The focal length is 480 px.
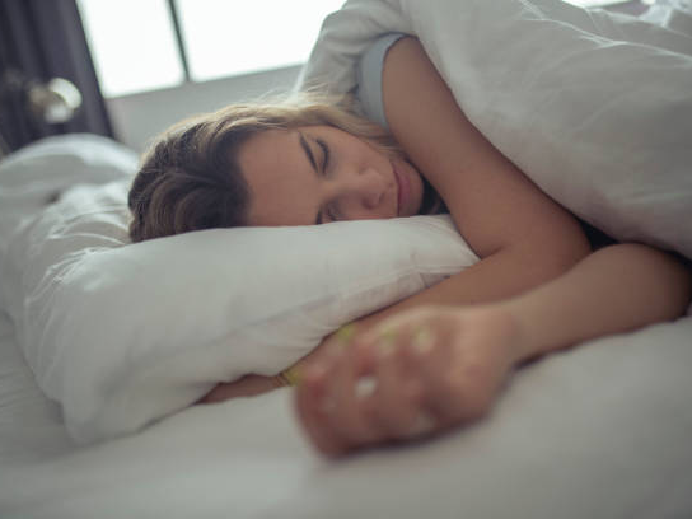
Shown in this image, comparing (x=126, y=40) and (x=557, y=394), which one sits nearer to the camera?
(x=557, y=394)

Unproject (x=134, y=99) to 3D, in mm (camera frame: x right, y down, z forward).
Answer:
(-1057, -799, 2430)

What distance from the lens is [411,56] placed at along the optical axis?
72 cm

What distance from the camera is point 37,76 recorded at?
2229 mm

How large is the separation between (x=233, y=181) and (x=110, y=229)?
0.29 m

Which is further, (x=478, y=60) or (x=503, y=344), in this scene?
(x=478, y=60)

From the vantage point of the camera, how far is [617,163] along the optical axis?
478 mm

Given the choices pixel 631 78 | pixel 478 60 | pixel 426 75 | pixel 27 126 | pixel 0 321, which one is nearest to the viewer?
pixel 631 78

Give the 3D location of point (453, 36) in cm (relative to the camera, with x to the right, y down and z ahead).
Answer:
(14, -29, 62)

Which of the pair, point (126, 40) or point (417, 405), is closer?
point (417, 405)

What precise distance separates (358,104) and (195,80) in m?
1.81

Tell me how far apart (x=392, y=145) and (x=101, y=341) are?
528 mm

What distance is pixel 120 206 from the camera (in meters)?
0.92

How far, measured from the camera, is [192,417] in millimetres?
487

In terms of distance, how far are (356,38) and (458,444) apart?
675 millimetres

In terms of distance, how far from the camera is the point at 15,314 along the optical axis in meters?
0.81

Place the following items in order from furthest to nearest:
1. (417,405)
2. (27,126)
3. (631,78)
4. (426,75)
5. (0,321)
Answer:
(27,126)
(0,321)
(426,75)
(631,78)
(417,405)

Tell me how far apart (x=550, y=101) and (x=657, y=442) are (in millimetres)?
363

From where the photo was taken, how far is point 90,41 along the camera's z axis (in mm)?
2304

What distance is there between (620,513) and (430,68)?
61 centimetres

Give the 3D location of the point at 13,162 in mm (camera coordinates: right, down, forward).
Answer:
(-961, -282, 1417)

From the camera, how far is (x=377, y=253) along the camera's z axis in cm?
54

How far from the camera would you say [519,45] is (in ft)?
1.86
